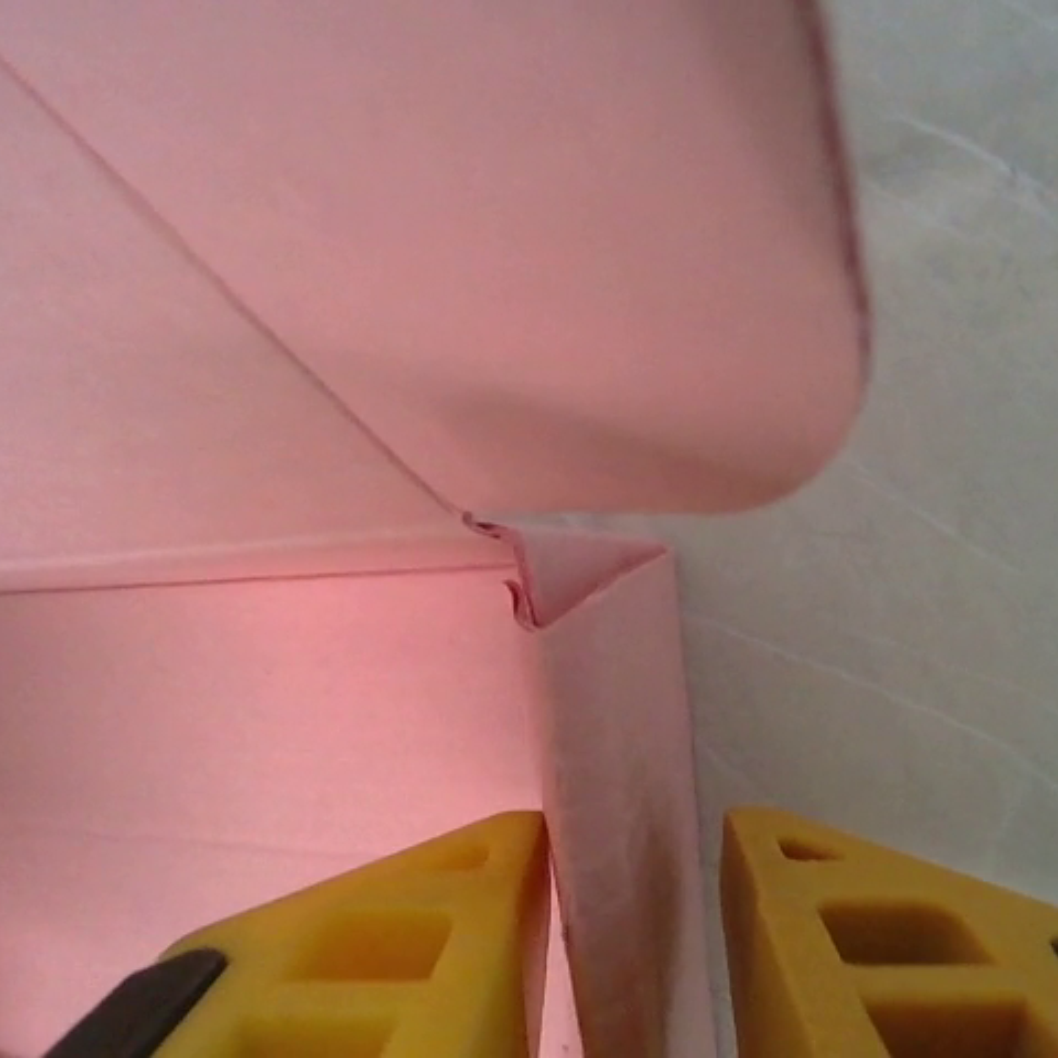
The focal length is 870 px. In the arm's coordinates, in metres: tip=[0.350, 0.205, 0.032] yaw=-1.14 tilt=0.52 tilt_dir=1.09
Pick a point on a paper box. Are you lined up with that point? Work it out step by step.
Paper box: at (300, 285)
Where the gripper would land: (633, 858)
Error right in the image ~ -0.057 m
Error up in the image ~ 0.069 m
Image right, in the arm's axes = (cos(yaw), sin(yaw)) = (cos(-1.14), sin(-1.14)) = (0.418, -0.909)
Image up, in the arm's axes = (-sin(yaw), cos(yaw)) = (0.909, 0.418)
Move = error right * image right + error up * image up = -0.057 * (0.418, -0.909) + 0.069 * (0.909, 0.418) = (0.039, 0.081) m
New position = tip + move = (0.350, 0.205) + (0.039, 0.081) = (0.389, 0.286) m
Distance to move = sqrt(0.039**2 + 0.081**2) = 0.090 m
Lined up (within 0.02 m)? 0.090 >= 0.02, so no
